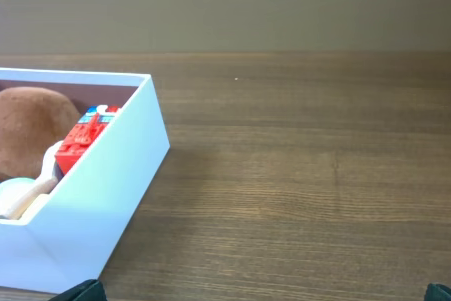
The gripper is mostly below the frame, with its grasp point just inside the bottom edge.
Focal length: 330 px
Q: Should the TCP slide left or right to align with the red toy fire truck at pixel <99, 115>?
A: Left
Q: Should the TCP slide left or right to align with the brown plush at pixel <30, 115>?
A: Left
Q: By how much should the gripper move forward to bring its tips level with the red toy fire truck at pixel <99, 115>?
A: 23.0 centimetres
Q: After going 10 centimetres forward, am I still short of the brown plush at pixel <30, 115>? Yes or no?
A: Yes
